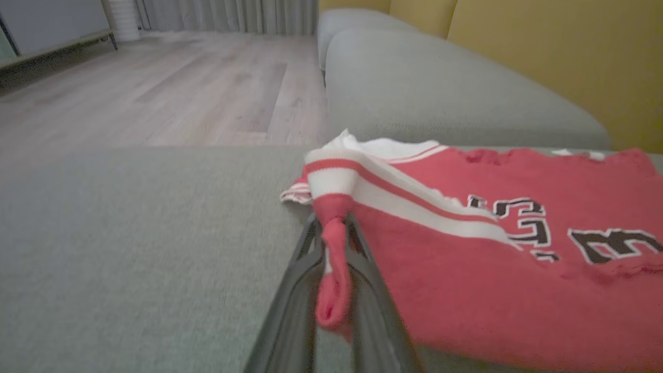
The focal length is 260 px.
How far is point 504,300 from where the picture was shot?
5.13 inches

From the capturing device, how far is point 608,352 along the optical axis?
117 mm

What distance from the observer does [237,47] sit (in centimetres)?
243.7

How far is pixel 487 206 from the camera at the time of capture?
214 mm

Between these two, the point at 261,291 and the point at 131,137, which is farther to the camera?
the point at 131,137

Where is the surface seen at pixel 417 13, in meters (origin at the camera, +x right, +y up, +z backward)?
(0.539, 1.089, -1.673)

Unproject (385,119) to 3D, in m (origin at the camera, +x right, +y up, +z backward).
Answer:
(0.099, 0.124, -0.494)

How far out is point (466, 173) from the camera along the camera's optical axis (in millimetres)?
252

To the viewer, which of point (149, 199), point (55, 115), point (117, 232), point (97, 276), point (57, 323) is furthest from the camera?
point (55, 115)

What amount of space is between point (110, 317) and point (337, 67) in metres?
0.909

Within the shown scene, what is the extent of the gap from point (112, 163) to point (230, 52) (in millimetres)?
2348

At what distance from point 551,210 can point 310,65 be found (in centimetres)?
210.4

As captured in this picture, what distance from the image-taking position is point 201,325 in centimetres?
13.5

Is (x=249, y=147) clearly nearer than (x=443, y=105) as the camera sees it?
Yes

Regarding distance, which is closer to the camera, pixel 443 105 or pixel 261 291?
pixel 261 291

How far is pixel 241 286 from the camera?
6.08 inches

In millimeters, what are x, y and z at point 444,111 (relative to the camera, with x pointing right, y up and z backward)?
(213, 142, -500)

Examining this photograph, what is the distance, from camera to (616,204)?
0.231m

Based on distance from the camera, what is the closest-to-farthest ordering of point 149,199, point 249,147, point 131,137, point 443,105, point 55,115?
point 149,199 → point 249,147 → point 443,105 → point 131,137 → point 55,115

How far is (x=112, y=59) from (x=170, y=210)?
249.4 centimetres

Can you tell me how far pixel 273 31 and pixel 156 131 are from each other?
2569 millimetres

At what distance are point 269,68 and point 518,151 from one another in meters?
1.936

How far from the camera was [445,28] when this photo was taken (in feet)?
4.501
